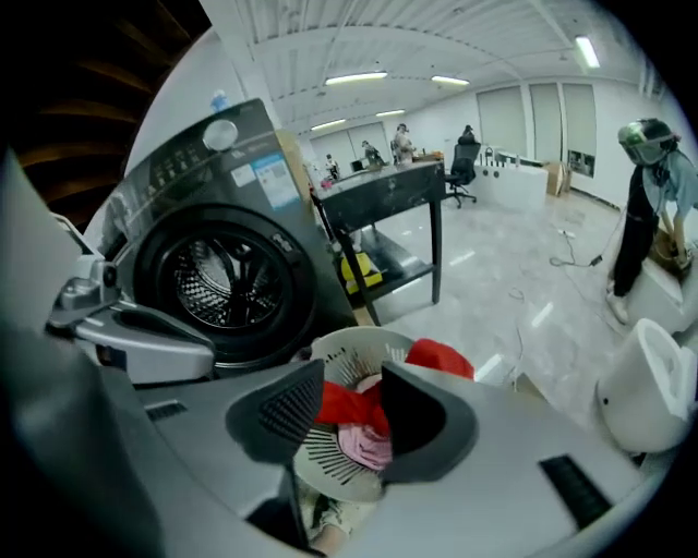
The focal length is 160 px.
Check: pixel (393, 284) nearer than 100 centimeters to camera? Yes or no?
yes
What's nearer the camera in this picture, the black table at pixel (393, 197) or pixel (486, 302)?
black table at pixel (393, 197)
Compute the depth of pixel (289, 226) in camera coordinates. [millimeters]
342
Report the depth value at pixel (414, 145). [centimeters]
377.4
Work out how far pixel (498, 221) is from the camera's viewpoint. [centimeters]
157.4
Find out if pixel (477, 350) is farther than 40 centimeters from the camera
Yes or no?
yes
